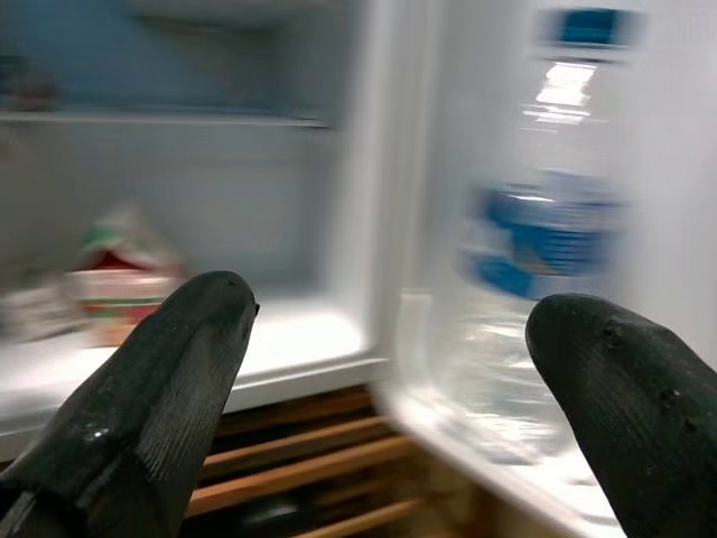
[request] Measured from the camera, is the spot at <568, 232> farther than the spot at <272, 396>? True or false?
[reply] false
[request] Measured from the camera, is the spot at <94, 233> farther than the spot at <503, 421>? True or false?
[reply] true
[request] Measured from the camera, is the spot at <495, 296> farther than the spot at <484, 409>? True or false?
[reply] false
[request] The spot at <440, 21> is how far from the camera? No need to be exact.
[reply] ~0.25 m
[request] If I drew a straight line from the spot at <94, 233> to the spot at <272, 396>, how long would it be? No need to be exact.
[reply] ~0.20 m
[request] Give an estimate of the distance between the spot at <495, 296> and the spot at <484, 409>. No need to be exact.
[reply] ~0.07 m
